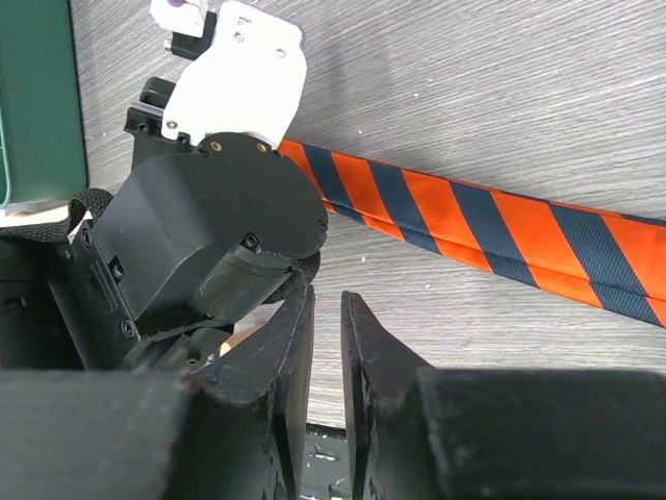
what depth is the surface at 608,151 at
0.225 m
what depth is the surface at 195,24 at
0.194 m
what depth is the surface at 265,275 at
0.161 m
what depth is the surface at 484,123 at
0.258 m
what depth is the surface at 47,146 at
0.462 m
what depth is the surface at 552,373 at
0.035 m
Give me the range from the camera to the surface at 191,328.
0.174 m
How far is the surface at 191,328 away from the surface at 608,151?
0.216 m
